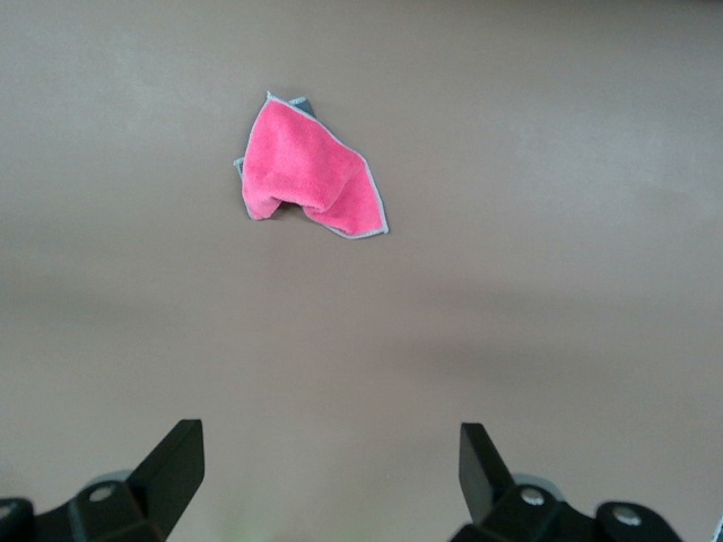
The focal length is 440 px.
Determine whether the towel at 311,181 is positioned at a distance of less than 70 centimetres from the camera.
yes
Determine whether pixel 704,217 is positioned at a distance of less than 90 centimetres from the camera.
yes
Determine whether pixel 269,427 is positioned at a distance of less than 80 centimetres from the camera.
yes
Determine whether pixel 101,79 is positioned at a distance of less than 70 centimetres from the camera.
yes
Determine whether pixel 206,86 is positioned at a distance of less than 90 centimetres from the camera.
yes
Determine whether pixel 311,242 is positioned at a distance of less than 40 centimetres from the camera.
no
